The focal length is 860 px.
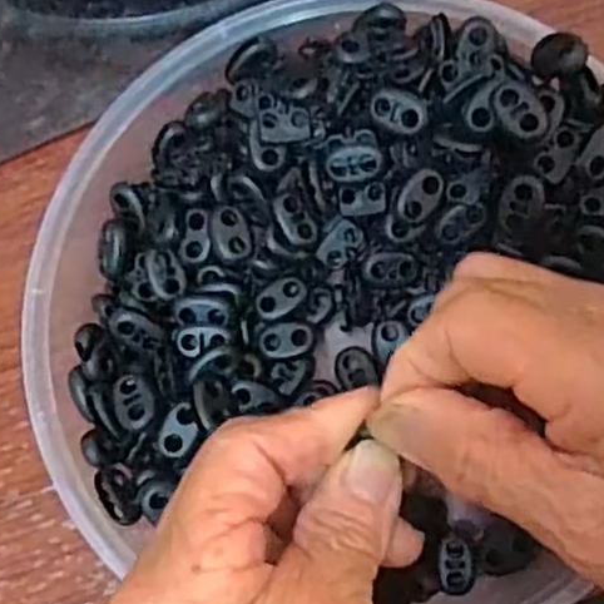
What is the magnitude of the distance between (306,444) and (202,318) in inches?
4.33

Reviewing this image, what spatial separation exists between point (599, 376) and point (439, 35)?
0.517 ft

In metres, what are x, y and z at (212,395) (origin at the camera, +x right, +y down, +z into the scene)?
(-0.030, 0.032, 0.302)

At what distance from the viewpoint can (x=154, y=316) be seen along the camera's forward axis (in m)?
0.321

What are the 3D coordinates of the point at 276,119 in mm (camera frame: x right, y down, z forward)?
(-8, -64, 309)

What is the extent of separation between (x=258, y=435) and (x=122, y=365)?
11.3cm

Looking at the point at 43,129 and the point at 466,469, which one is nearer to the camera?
the point at 466,469

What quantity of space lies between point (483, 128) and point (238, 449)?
141 mm

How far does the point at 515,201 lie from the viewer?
0.282 metres

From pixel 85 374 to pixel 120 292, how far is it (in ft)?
0.107

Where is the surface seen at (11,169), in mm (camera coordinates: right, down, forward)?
(-120, -55, 379)

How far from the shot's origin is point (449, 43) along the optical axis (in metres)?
0.294

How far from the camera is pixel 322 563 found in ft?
0.675

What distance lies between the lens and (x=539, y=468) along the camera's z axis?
19.5 centimetres

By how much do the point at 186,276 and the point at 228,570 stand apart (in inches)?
6.00

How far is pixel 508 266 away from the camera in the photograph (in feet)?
0.792

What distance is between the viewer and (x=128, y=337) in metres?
0.315

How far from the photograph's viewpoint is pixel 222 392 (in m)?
0.304

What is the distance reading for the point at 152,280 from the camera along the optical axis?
0.322m
